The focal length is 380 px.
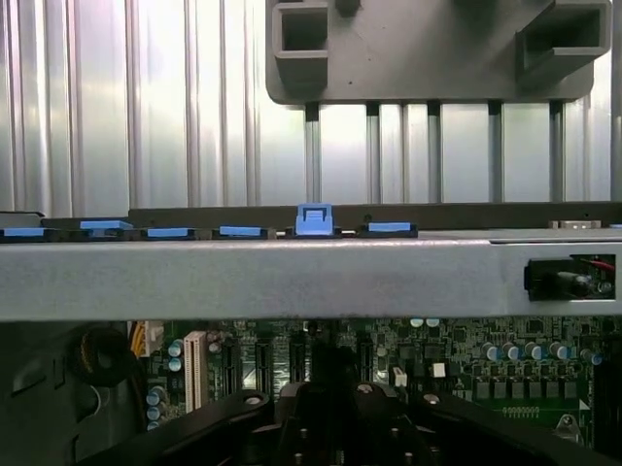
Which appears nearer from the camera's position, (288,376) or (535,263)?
(535,263)

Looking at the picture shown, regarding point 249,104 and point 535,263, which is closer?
point 535,263

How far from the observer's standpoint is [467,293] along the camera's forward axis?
0.268ft

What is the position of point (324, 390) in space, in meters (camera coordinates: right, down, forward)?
(0.004, 0.044, 0.110)

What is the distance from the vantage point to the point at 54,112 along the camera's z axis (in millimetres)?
250

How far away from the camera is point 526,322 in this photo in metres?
0.229

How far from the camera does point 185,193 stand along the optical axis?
0.250 m

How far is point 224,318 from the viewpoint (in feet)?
0.273

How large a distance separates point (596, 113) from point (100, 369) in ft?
1.067

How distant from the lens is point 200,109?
0.249 m

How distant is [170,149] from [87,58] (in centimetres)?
8.2

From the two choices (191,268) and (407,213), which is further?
(407,213)

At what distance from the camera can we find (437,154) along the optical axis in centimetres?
24.9

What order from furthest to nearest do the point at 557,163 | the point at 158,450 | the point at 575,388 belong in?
1. the point at 557,163
2. the point at 575,388
3. the point at 158,450

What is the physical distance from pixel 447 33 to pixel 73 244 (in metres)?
0.247

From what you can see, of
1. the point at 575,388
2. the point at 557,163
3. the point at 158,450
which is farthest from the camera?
the point at 557,163

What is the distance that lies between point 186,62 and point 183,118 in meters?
0.037

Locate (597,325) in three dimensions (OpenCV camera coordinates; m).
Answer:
(0.173, 0.053, 0.228)

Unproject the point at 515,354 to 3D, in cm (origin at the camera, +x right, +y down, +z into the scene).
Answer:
(12.1, 6.9, 22.3)

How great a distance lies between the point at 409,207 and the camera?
233 millimetres

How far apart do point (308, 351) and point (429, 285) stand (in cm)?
16.4

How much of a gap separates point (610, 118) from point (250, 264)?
27.8 centimetres

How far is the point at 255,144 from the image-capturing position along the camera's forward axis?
0.817 feet
